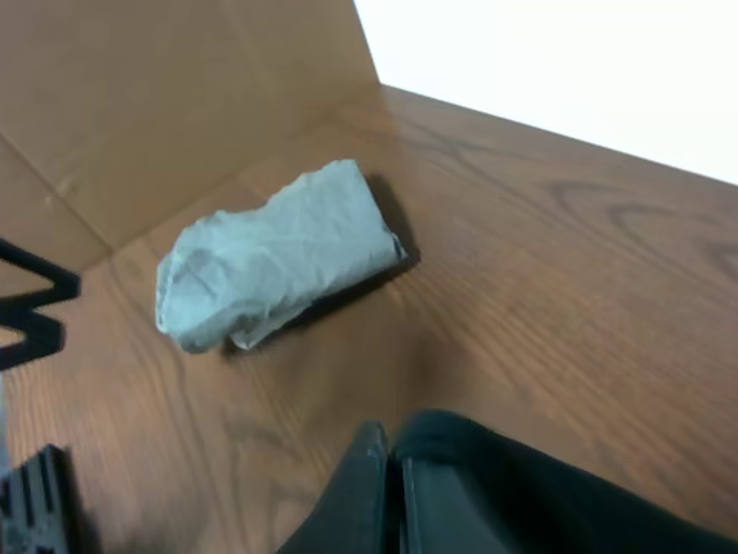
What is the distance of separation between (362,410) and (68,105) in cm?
62.4

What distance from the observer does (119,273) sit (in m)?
0.81

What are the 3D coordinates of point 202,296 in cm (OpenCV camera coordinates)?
(-17.7, 2.0, 54.4)

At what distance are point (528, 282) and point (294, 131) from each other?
600 mm

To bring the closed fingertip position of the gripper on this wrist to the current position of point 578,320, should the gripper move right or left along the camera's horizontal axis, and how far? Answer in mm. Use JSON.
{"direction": "right", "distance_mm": 198}

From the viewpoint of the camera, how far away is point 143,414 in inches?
22.82

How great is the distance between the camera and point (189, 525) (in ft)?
1.51

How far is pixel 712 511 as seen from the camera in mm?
329

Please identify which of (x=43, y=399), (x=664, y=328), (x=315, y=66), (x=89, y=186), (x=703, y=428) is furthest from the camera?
(x=315, y=66)

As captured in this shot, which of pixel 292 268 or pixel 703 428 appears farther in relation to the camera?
pixel 292 268

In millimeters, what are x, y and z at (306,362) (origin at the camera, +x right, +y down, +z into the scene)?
(-67, 93, 551)

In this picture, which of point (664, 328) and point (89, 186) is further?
point (89, 186)

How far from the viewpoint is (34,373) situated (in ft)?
2.31

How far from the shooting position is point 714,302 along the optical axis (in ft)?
1.43

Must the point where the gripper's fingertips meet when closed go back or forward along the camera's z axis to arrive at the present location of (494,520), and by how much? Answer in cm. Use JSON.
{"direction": "back", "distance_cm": 3.6}

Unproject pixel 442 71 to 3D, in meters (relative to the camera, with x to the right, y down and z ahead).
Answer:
(0.123, -0.343, 0.824)

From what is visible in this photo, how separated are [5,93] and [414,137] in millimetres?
578

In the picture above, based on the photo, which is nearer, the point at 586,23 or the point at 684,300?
the point at 684,300

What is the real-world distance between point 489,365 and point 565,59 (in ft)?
1.33

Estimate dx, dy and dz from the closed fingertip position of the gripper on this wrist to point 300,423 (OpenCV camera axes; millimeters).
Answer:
(-72, 111, 403)

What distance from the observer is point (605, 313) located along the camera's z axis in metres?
0.47

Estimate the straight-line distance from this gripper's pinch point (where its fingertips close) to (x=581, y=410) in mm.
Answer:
368

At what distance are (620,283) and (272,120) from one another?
2.223 feet

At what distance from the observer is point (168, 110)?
816 mm

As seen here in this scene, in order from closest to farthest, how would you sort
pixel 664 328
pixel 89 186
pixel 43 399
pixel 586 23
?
pixel 664 328 → pixel 586 23 → pixel 43 399 → pixel 89 186

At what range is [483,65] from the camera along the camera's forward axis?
2.417 feet

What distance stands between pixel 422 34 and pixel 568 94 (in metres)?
0.29
